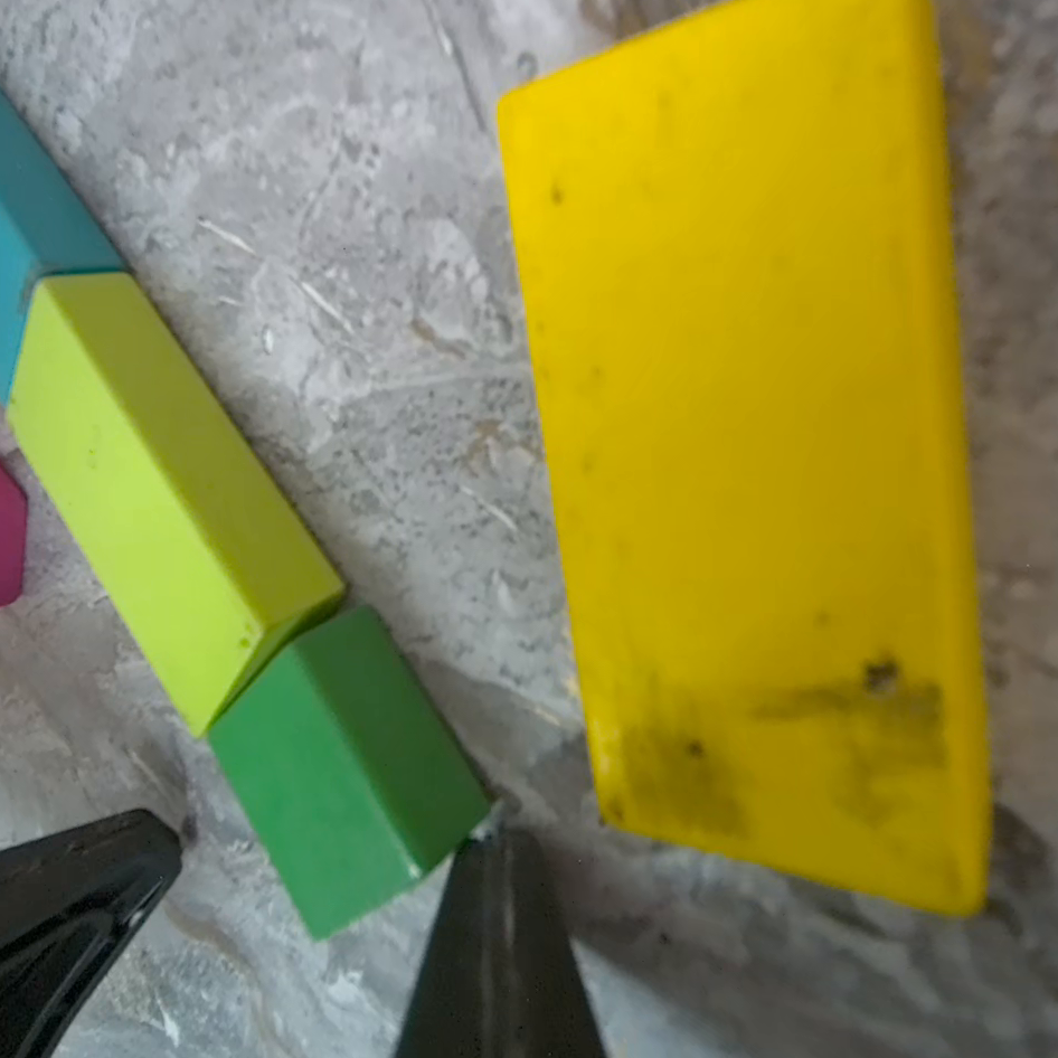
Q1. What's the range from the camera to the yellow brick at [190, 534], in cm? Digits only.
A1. 9.8

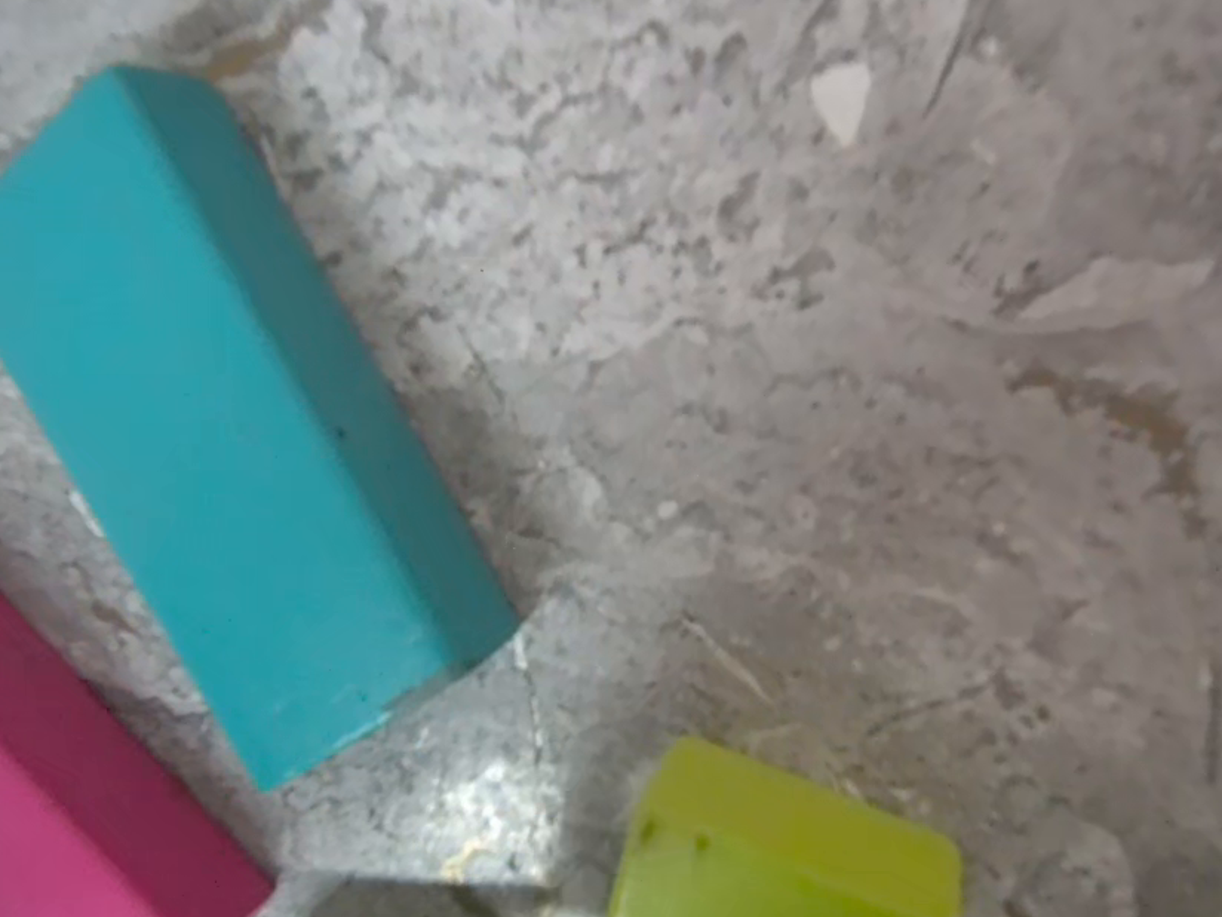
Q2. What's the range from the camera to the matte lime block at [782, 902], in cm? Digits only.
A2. 8.7

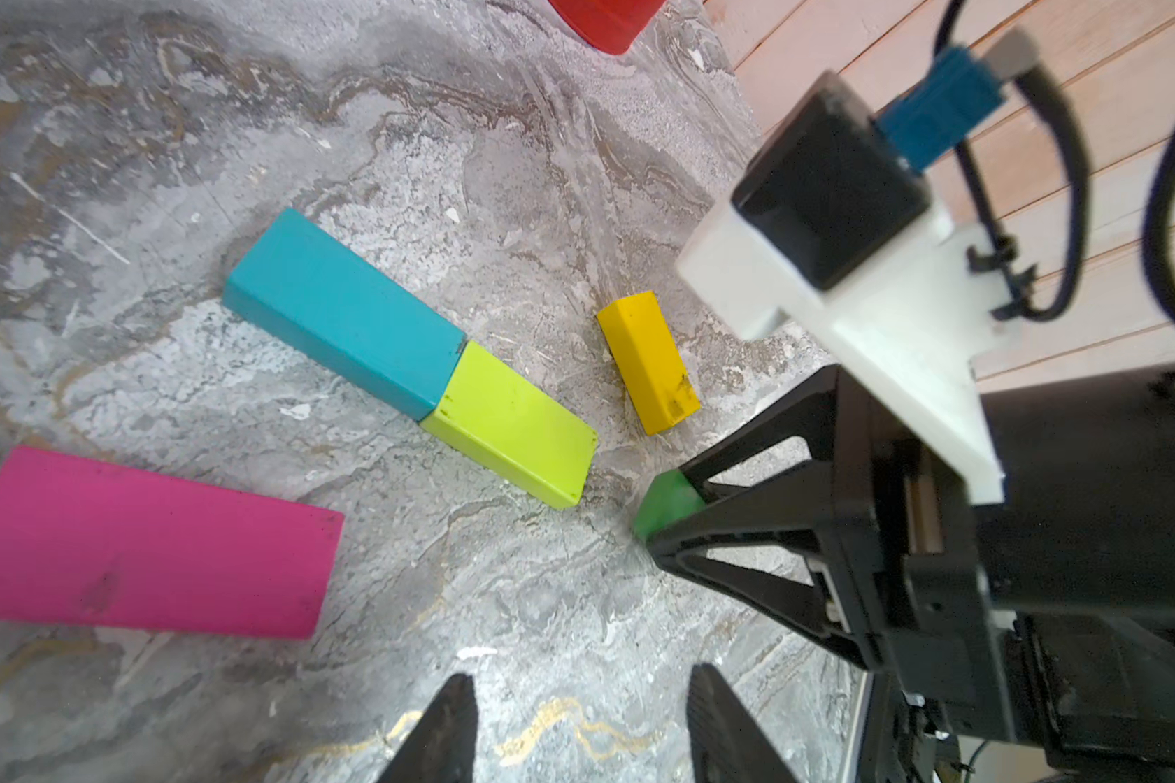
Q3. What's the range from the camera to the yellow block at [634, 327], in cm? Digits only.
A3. 21.2

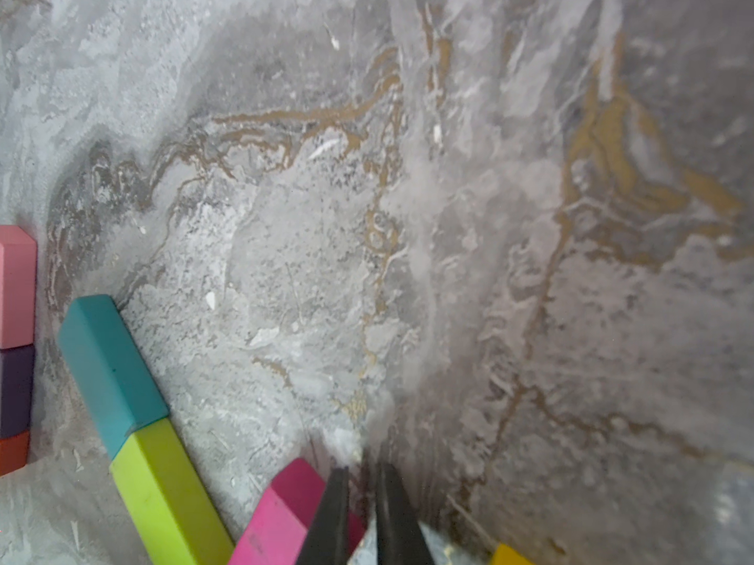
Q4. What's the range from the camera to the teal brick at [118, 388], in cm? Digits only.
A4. 13.9

